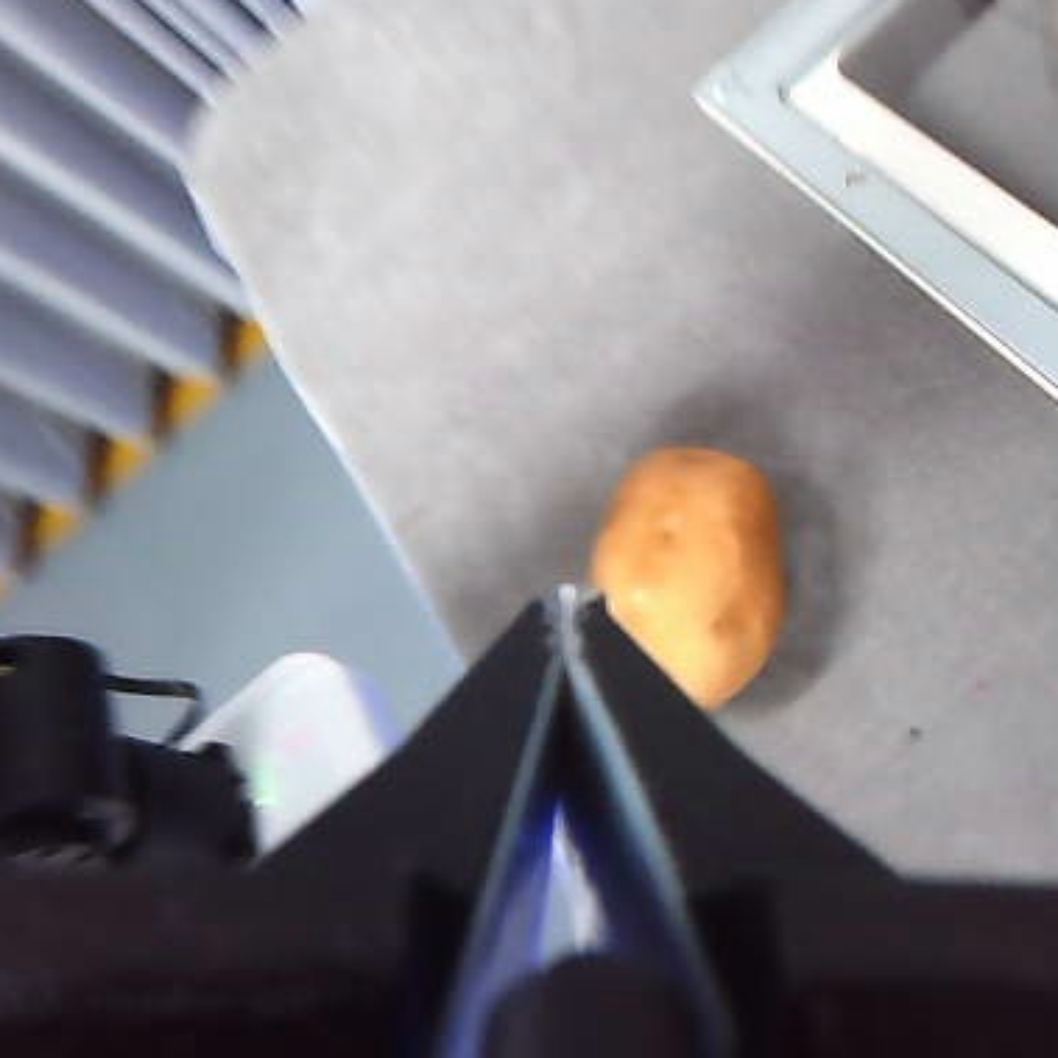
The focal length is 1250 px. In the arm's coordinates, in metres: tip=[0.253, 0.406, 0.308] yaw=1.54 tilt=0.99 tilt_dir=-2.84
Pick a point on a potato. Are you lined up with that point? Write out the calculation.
Potato: pixel (685, 562)
Where the gripper would land if lowered vertically: (1021, 949)
Offset right in the picture ≈ -0.074 m
Offset up in the picture ≈ 0.108 m
Picture right, in the arm's axes = (cos(yaw), sin(yaw)) = (cos(1.54), sin(1.54)) = (0.031, 1.000)
Picture up, in the arm's axes = (-sin(yaw), cos(yaw)) = (-1.000, 0.031)
Move = offset right × picture right + offset up × picture up = -0.074 × (0.031, 1.000) + 0.108 × (-1.000, 0.031) = (-0.110, -0.071) m
New position = tip + move = (0.253, 0.406) + (-0.110, -0.071) = (0.143, 0.335) m
Length of the move = √((-0.110)² + (-0.071)²) = 0.131 m
Lined up (within 0.02 m)? 0.131 ≥ 0.02, so no
